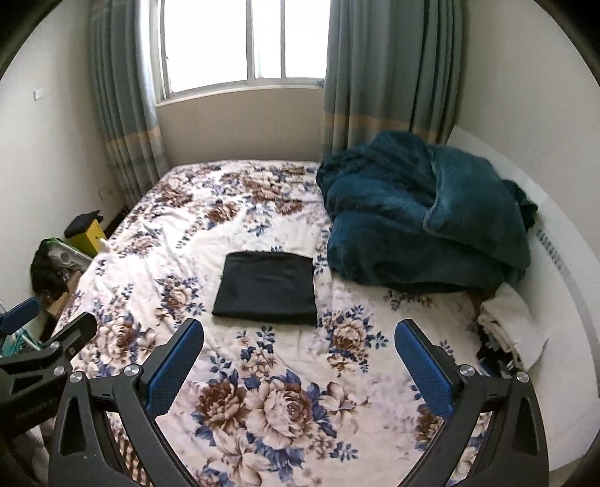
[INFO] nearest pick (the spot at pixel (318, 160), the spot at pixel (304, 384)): The spot at pixel (304, 384)
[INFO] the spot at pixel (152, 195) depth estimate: 119.4cm
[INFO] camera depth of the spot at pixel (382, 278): 78.3cm
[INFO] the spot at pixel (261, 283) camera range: 78.8cm
